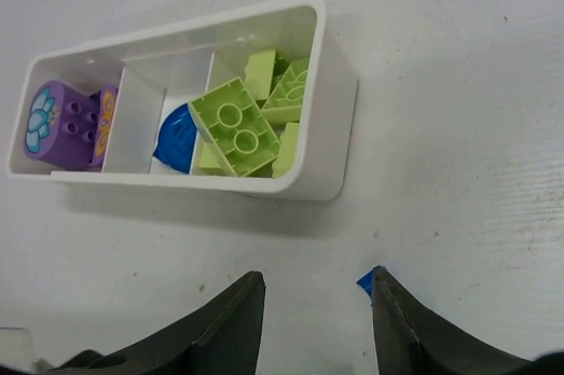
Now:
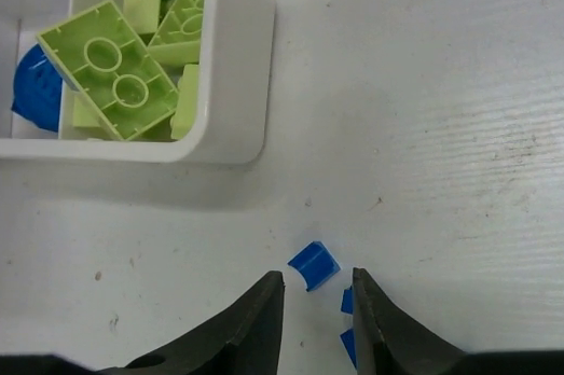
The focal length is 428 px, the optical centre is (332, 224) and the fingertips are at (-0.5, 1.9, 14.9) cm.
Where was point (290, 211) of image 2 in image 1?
[361, 241]
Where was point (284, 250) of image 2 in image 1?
[354, 272]
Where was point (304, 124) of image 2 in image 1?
[376, 170]
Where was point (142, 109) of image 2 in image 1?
[253, 155]
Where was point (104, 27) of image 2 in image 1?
[231, 96]
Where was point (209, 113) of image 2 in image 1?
[304, 157]
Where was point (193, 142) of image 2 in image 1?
[290, 179]
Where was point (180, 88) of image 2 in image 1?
[282, 140]
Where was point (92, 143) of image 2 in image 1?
[213, 178]
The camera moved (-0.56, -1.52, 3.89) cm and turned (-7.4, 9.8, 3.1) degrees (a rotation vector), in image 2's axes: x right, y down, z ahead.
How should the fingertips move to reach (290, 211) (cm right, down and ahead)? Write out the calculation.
Same point in image 1: (361, 241)
Lens distortion: small
Without the rotation = (361, 241) rotated by (7.4, -9.8, -3.1) degrees = (287, 186)
Shift in y = 186 - 211 = -25 px
Pixels from centre = 186 - 224 = -38 px
Depth = (focal length × move down - pixels from centre × move ahead) / shift = (428 × (-1.52) - (-38) × 3.89) / (-25) = (-650.56 - (-147.82)) / (-25) = -502.74 / (-25) = 20.1 cm
Right of the camera = (x - centre x) × depth / focal length = (290 - 332) × 20.1 / 428 = -2.0 cm
Down from the camera = (y - centre y) × depth / focal length = (211 - 224) × 20.1 / 428 = -0.6 cm
From the fingertips = (right, down, depth) - fingertips = (-2.0, -0.6, 20.1) - (-0.5, 1.9, 14.9) = (-1.5, -2.5, 5.2) cm
Between the fingers? no
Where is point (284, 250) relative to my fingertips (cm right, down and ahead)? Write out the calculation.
Same point in image 1: (354, 272)
Lens distortion: small
Without the rotation = (354, 272) rotated by (7.4, -9.8, -3.1) degrees = (282, 217)
Shift in y = 217 - 250 = -33 px
Pixels from centre = 217 - 224 = -7 px
Depth = (focal length × move down - pixels from centre × move ahead) / shift = (428 × (-1.52) - (-7) × 3.89) / (-33) = (-650.56 - (-27.23)) / (-33) = -623.33 / (-33) = 18.9 cm
Right of the camera = (x - centre x) × depth / focal length = (284 - 332) × 18.9 / 428 = -2.1 cm
Down from the camera = (y - centre y) × depth / focal length = (250 - 224) × 18.9 / 428 = 1.1 cm
From the fingertips = (right, down, depth) - fingertips = (-2.1, 1.1, 18.9) - (-0.5, 1.9, 14.9) = (-1.6, -0.8, 4.0) cm
Between the fingers? no
